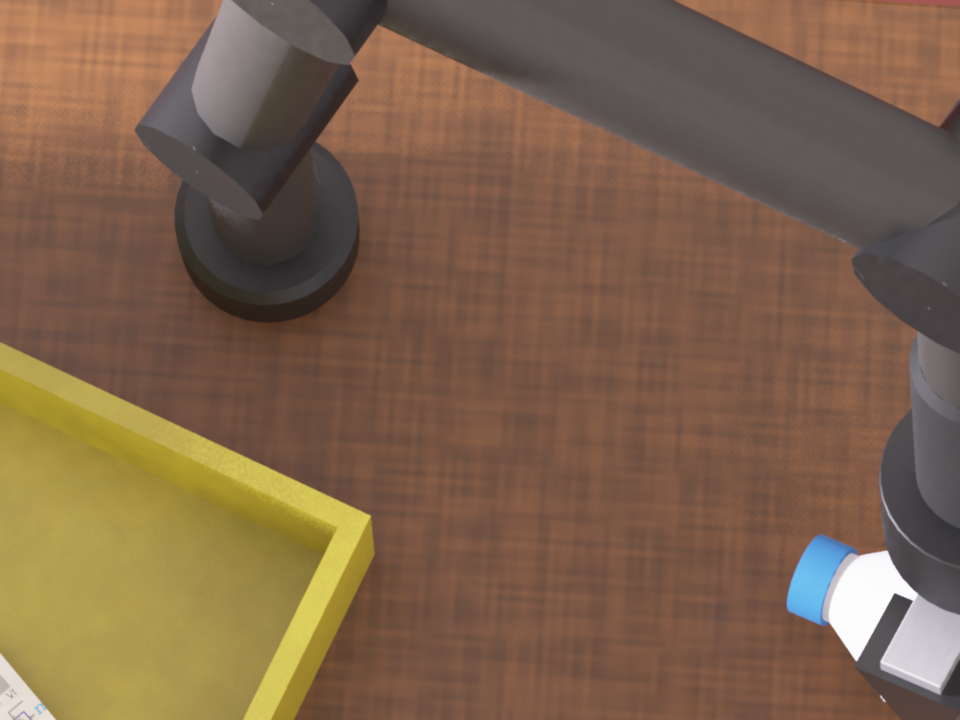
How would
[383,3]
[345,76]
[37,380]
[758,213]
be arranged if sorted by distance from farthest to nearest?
[758,213] > [37,380] > [345,76] > [383,3]

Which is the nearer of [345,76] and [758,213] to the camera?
[345,76]

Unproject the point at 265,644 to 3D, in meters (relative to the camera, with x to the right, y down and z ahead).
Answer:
(-0.080, 0.107, 1.303)

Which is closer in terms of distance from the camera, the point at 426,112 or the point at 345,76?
the point at 345,76

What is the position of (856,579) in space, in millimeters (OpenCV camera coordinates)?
(133, 77, 1223)

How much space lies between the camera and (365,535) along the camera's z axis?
1.254 m

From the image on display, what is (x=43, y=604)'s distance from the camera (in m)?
1.306

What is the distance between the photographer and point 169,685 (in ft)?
4.262

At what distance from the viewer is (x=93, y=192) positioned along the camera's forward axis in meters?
1.347

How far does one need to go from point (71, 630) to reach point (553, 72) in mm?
437

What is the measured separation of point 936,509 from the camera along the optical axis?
3.609 feet

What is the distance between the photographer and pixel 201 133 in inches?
45.37

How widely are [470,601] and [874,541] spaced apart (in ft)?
0.509

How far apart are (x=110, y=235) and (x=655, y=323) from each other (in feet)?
0.700

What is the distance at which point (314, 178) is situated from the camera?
1257mm

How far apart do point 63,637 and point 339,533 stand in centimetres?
13.0

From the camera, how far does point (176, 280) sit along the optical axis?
1339 mm

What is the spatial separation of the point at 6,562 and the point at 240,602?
90mm

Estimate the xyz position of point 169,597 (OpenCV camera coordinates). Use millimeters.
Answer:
(-117, 89, 1307)

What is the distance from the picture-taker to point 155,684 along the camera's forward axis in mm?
1299

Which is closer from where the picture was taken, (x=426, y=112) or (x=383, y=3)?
(x=383, y=3)

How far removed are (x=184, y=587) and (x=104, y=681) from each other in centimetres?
4.6

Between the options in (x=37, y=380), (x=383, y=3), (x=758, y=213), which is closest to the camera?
(x=383, y=3)
